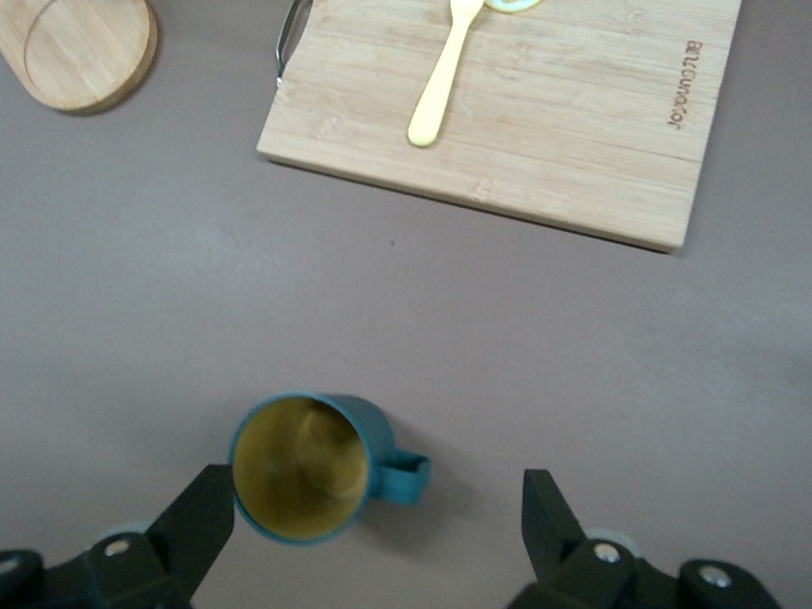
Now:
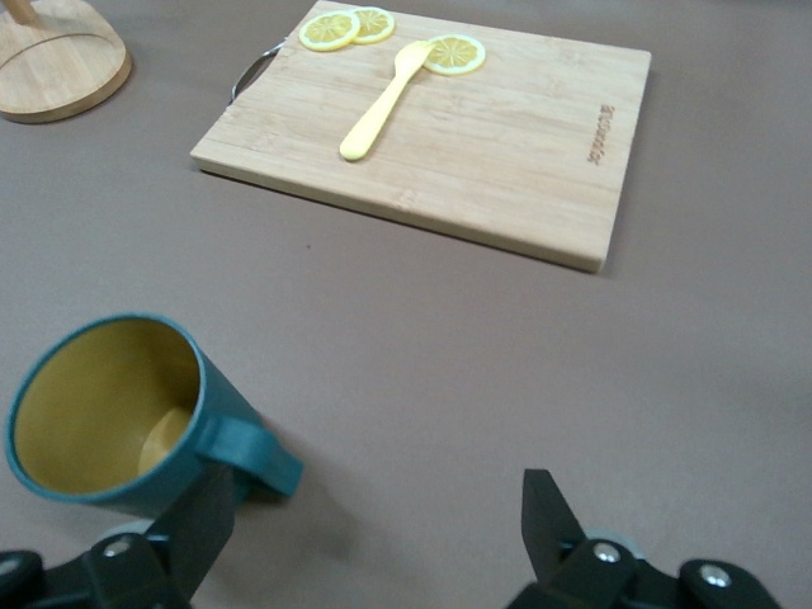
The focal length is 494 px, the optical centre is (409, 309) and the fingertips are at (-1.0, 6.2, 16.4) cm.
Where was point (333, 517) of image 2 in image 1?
[458, 491]
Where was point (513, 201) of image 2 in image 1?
[590, 183]
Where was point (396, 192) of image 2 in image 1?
[472, 182]
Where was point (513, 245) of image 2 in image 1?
[589, 231]
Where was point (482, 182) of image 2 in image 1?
[558, 162]
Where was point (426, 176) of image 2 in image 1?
[500, 160]
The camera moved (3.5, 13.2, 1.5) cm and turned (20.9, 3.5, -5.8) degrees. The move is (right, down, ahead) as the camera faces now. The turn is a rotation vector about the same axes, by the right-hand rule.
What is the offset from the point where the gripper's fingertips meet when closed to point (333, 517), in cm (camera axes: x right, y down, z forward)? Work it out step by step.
Match in image 1: (458, 491)
Lens distortion: small
With the camera's turn undone = (458, 491) rotated by (-20.9, -3.5, 5.8) degrees = (402, 743)
Disparity in y = 743 - 517 = 226 px
Pixels from centre = 743 - 309 = 434 px
Depth = (focal length * move down - pixels from centre * move ahead) / disparity = (494 * 13.2 - 434 * 1.5) / 226 = (6520.8 - 651) / 226 = 5869.8 / 226 = 26.0 cm
Right of the camera = (x - centre x) * depth / focal length = (333 - 409) * 26.0 / 494 = -4.0 cm
Down from the camera = (y - centre y) * depth / focal length = (517 - 309) * 26.0 / 494 = 10.9 cm
From the fingertips = (right, down, depth) - fingertips = (-4.0, 10.9, 26.0) - (-1.0, 6.2, 16.4) = (-3.0, 4.7, 9.6) cm
Between the fingers? no
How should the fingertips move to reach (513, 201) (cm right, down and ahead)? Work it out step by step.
Match in image 1: (590, 183)
Lens distortion: small
With the camera's turn undone = (590, 183) rotated by (-20.9, -3.5, 5.8) degrees = (556, 383)
Disparity in y = 383 - 201 = 182 px
Pixels from centre = 383 - 309 = 74 px
Depth = (focal length * move down - pixels from centre * move ahead) / disparity = (494 * 13.2 - 74 * 1.5) / 182 = (6520.8 - 111) / 182 = 6409.8 / 182 = 35.2 cm
Right of the camera = (x - centre x) * depth / focal length = (513 - 409) * 35.2 / 494 = 7.4 cm
Down from the camera = (y - centre y) * depth / focal length = (201 - 309) * 35.2 / 494 = -7.7 cm
From the fingertips = (right, down, depth) - fingertips = (7.4, -7.7, 35.2) - (-1.0, 6.2, 16.4) = (8.4, -13.9, 18.8) cm
Between the fingers? no
